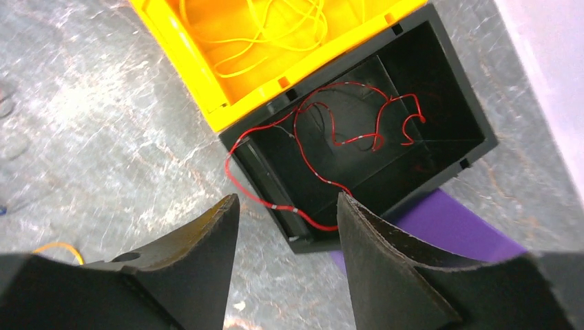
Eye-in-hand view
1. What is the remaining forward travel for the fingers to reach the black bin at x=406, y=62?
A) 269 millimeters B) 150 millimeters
B)
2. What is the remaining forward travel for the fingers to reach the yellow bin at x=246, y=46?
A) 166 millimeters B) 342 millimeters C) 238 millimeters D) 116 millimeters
A)
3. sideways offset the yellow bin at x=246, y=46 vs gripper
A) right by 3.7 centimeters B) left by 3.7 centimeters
B)
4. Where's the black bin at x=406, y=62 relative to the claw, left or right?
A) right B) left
A)
